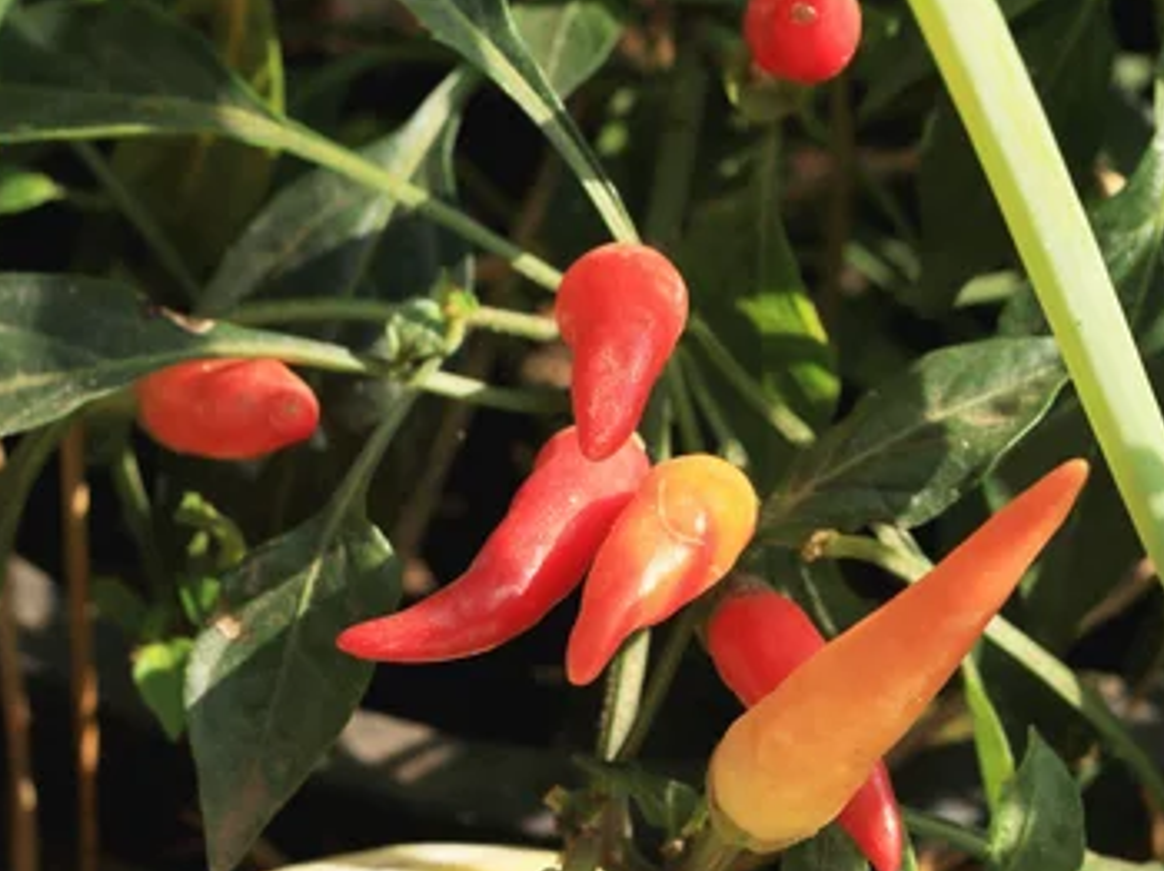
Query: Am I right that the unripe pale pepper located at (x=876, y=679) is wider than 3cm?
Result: Nope.
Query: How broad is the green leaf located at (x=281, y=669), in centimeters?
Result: 2.4cm.
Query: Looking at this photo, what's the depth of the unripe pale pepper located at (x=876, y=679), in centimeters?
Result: 43.0cm.
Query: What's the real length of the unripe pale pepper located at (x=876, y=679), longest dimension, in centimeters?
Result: 6.3cm.
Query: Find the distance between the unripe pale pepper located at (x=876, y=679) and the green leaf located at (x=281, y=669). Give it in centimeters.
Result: 9.8cm.
